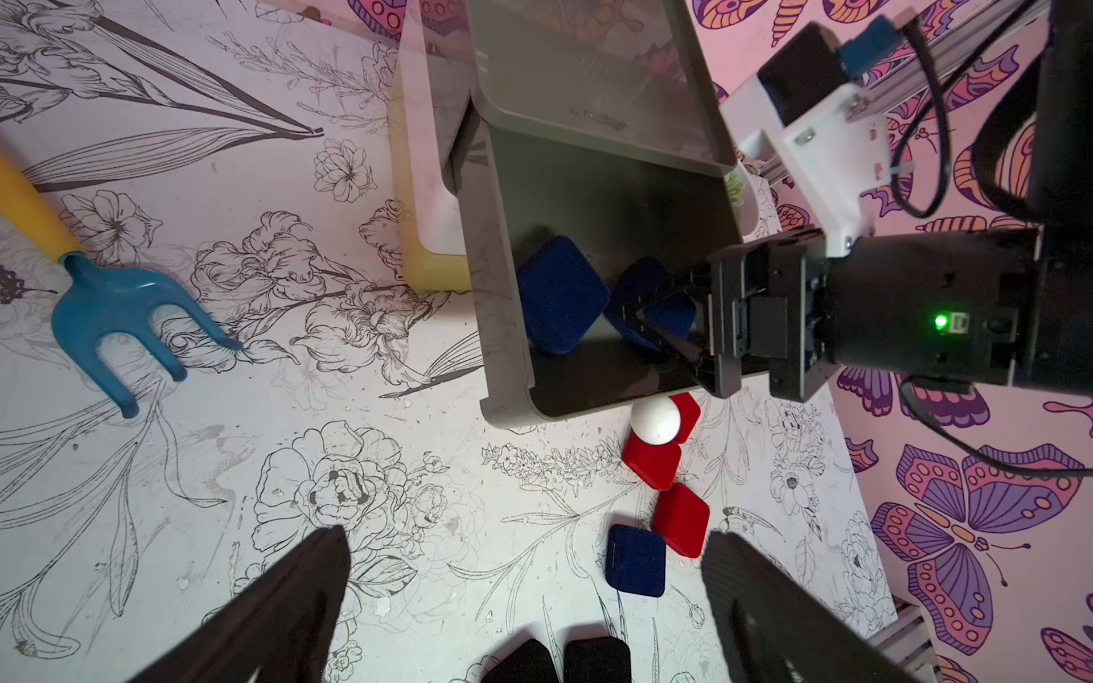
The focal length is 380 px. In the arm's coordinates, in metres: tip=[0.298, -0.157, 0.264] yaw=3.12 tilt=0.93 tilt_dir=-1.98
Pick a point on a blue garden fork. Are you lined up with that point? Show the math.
Blue garden fork: pixel (111, 300)
Spot straight below the gripper: (385, 511)
Gap right in the picture ≈ -0.198 m
Gap up in the picture ≈ 0.130 m
Picture right, in the arm's axes = (cos(yaw), sin(yaw)) = (cos(3.12), sin(3.12)) = (-1.000, 0.022)
Picture up, in the arm's axes = (-sin(yaw), cos(yaw)) = (-0.022, -1.000)
Move = gap right × picture right + gap up × picture up = -0.198 × (-1.000, 0.022) + 0.130 × (-0.022, -1.000) = (0.195, -0.134) m
Target = tip + move = (0.298, -0.157) + (0.195, -0.134) = (0.493, -0.291) m
Length of the move = √(0.195² + (-0.134)²) = 0.237 m
Lined up (within 0.02 m)? 0.237 ≥ 0.02, so no
